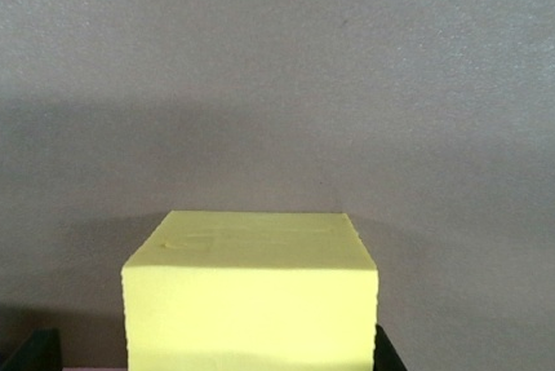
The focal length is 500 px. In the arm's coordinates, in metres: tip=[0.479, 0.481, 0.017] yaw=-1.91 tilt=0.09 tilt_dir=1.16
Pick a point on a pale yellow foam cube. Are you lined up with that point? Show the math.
Pale yellow foam cube: pixel (252, 321)
Going straight down, the gripper lands at: (209, 335)
Offset right in the picture ~ 0.017 m
Offset up in the picture ~ 0.024 m
Picture right, in the arm's axes = (cos(yaw), sin(yaw)) = (cos(-1.91), sin(-1.91)) = (-0.333, -0.943)
Picture up, in the arm's axes = (-sin(yaw), cos(yaw)) = (0.943, -0.333)
Move = offset right * picture right + offset up * picture up = 0.017 * (-0.333, -0.943) + 0.024 * (0.943, -0.333) = (0.017, -0.024) m
Target = tip + move = (0.479, 0.481) + (0.017, -0.024) = (0.496, 0.457) m
Distance to move = sqrt(0.017**2 + (-0.024)**2) = 0.029 m
Lined up (within 0.02 m)? 0.029 >= 0.02, so no
